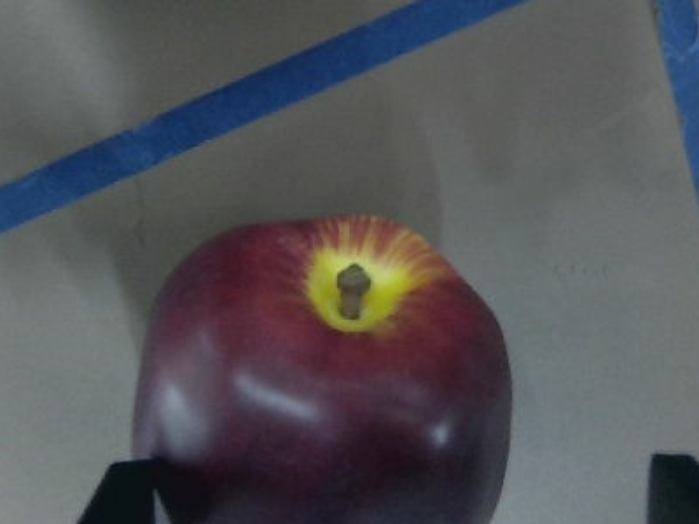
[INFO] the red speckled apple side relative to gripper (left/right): left
